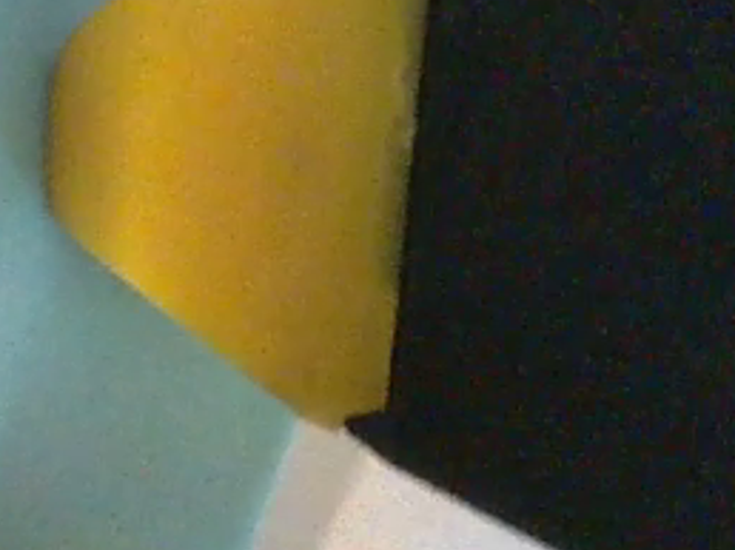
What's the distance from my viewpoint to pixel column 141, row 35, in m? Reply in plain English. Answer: Pixel column 141, row 35 sits 0.076 m from the camera.
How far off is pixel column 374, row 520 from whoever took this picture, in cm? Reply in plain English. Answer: The range from the camera to pixel column 374, row 520 is 11.2 cm.
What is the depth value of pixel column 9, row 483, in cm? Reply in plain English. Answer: Seen from the camera, pixel column 9, row 483 lies at a depth of 8.3 cm.
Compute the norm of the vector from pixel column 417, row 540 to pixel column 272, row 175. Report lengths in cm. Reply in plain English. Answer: In the real scene, pixel column 417, row 540 and pixel column 272, row 175 are separated by 6.1 cm, point to point.
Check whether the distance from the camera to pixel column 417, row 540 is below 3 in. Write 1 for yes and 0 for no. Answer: 0
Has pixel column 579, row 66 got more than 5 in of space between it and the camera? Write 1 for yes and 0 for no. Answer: 0
